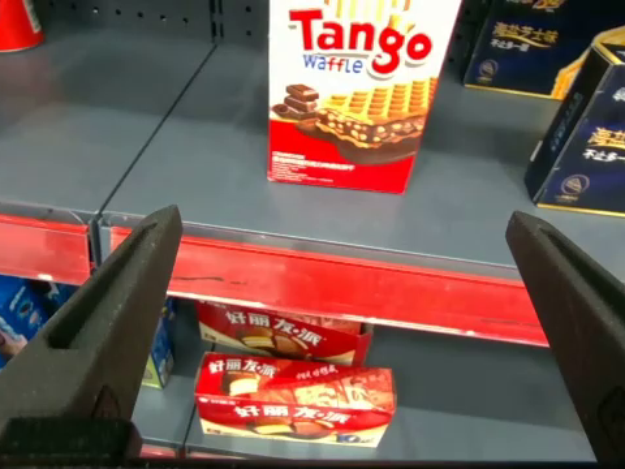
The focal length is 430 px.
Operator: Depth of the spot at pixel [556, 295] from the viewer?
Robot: ~9.9 cm
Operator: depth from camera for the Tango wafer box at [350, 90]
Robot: ~24.6 cm
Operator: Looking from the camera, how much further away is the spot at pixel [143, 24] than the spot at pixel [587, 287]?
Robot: ~36.0 cm
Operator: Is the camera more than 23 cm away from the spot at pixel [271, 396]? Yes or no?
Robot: yes
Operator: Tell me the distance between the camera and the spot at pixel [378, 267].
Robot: ~25.1 cm
